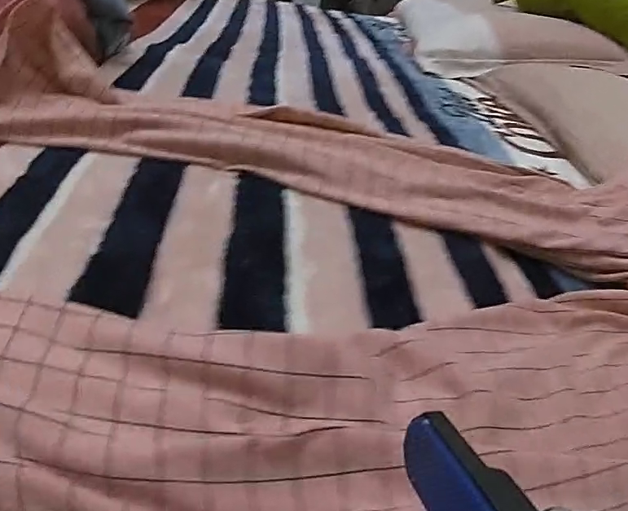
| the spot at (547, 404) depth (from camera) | 0.211 metres |
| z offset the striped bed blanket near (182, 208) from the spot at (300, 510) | 0.134 metres |
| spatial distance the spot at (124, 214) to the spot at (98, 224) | 0.017 metres |
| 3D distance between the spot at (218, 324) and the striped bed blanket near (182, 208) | 0.096 metres |
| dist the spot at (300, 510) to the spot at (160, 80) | 0.462 metres |
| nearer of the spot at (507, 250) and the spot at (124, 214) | The spot at (124, 214) |
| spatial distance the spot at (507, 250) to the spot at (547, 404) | 0.150 metres |
